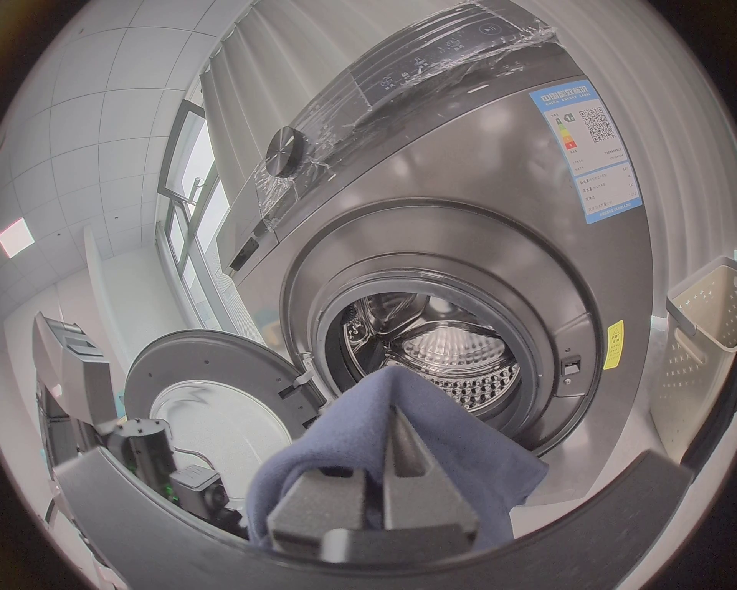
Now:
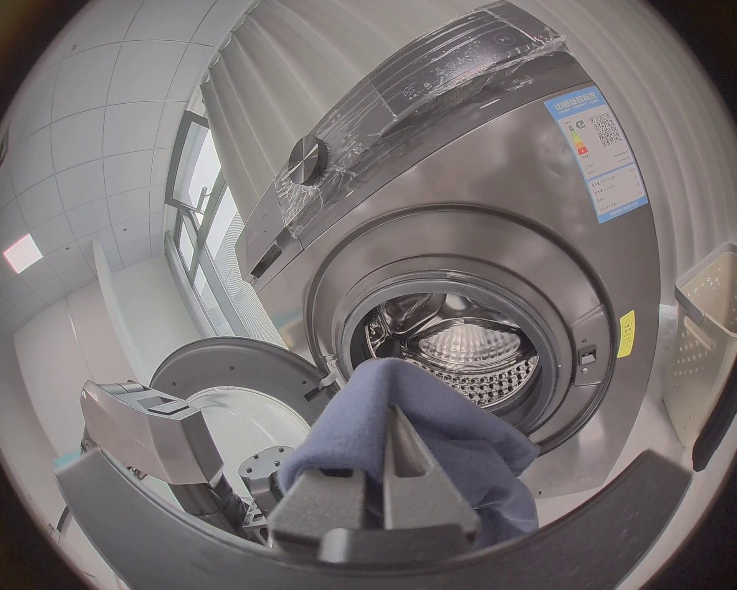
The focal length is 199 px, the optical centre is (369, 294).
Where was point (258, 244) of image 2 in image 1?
[237, 237]
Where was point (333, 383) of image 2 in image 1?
[309, 381]
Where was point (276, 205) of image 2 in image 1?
[255, 197]
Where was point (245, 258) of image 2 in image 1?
[225, 250]
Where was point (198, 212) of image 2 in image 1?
[190, 203]
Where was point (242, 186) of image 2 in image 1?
[233, 177]
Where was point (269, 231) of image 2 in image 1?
[247, 224]
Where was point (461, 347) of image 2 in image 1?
[445, 350]
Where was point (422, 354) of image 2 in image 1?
[405, 356]
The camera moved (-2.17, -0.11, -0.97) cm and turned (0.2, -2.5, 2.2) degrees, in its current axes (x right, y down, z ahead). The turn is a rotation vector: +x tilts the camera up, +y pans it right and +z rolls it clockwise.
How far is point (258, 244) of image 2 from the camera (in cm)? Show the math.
Same point in image 1: (237, 237)
Lens distortion: too large to triangulate
Depth by eye ≈ 30.9 cm
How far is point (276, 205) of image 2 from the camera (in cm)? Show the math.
Same point in image 1: (255, 197)
Lens distortion: too large to triangulate
Depth by eye ≈ 26.0 cm
